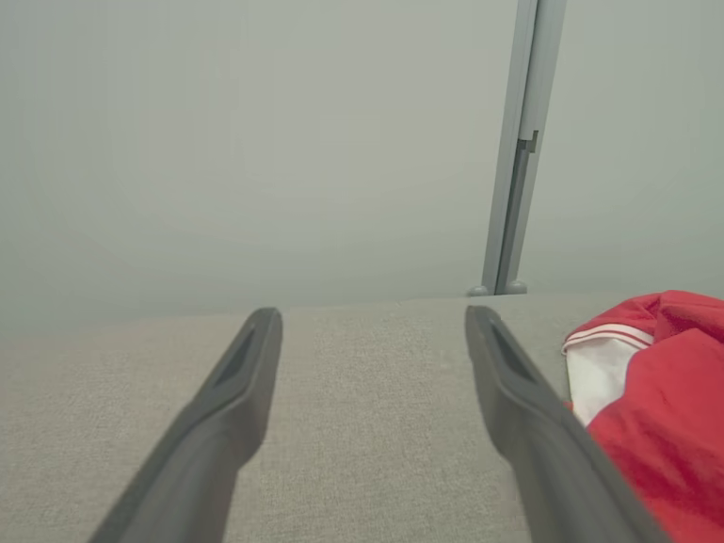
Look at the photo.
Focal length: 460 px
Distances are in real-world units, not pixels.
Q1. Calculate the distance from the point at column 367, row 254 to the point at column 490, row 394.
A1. approximately 654 mm

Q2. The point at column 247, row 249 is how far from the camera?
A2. approximately 701 mm

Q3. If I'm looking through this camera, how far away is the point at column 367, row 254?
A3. approximately 738 mm

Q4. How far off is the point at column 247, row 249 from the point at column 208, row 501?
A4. approximately 653 mm

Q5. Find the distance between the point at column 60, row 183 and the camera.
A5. approximately 614 mm

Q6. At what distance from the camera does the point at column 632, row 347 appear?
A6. approximately 329 mm

